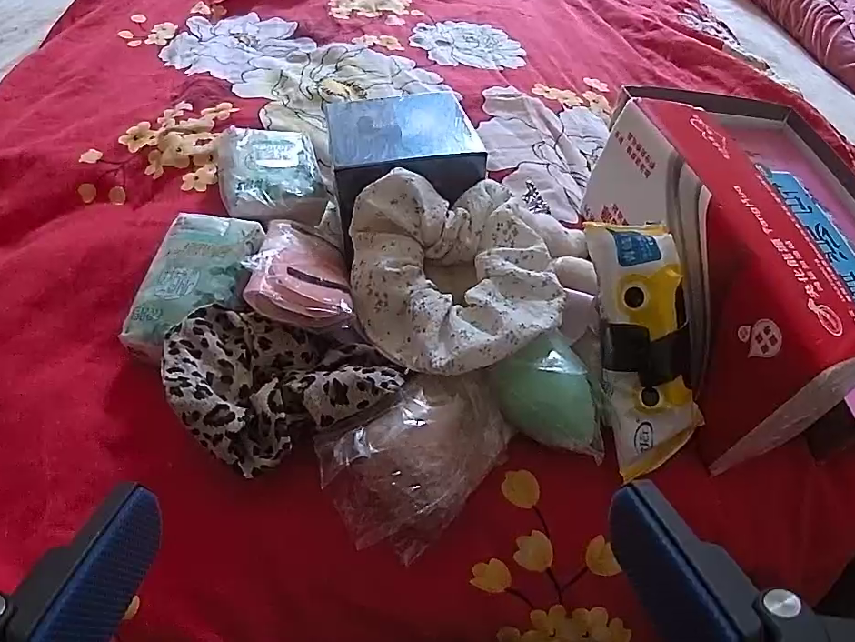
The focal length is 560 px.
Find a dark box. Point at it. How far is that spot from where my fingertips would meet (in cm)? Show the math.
Where the fingertips would meet: pixel (387, 472), depth ~ 13.1 cm
Dark box: pixel (403, 140), depth ~ 26.3 cm
Forward = object depth - fingertip depth = 26.3 - 13.1 = 13.2 cm
Right of the fingertips ~ 0.8 cm
Down from the fingertips ~ -12.6 cm
Straight-line distance = sqrt(forward**2 + right**2 + down**2) = sqrt(13.2**2 + 0.8**2 + (-12.6)**2) = 18.3 cm
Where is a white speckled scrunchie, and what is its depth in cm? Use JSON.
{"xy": [452, 273], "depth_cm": 25.1}
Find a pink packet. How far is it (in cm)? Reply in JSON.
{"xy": [298, 273], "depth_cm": 23.3}
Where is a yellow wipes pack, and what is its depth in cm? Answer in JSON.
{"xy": [640, 346], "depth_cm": 21.0}
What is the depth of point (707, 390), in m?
0.225
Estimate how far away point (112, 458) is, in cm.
21.9
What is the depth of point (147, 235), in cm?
28.9
